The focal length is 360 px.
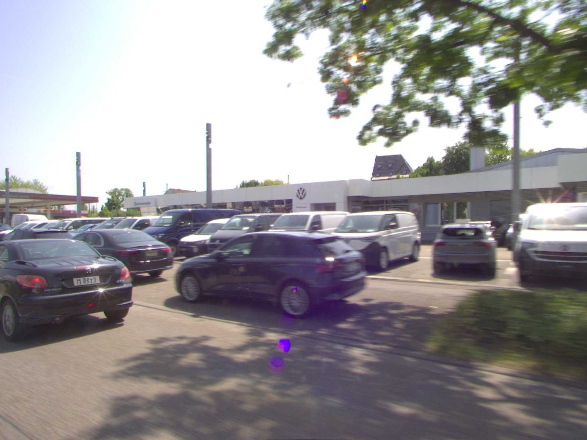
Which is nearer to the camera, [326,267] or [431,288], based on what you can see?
[326,267]

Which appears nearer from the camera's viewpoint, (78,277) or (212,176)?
(78,277)

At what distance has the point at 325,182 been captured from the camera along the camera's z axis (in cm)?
2641

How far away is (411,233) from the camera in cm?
1341

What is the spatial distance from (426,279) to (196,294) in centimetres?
620

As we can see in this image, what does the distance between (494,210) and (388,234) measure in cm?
1488

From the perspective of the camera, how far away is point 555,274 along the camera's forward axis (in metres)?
8.18

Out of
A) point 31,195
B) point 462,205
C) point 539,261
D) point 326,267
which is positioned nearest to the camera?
point 326,267

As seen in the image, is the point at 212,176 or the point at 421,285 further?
the point at 212,176

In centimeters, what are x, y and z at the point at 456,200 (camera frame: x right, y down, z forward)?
(1116, -132, 2418)

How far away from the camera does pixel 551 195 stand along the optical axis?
20607 millimetres

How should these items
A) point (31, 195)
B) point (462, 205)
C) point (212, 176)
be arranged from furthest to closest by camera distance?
point (31, 195) → point (462, 205) → point (212, 176)

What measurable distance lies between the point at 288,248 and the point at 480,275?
6862 mm

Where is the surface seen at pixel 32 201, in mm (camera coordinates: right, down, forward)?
(-44908, -2980, 63797)

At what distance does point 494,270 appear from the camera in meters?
9.93

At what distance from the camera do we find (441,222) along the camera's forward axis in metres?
25.1

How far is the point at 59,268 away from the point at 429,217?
27.0 m

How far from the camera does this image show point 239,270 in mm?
6832

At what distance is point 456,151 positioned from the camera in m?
65.9

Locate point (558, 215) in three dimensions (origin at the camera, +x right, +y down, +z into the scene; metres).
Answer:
(7.38, -0.13, 9.77)

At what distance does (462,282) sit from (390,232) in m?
3.10

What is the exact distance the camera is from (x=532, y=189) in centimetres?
2027

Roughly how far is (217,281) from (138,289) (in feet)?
6.12
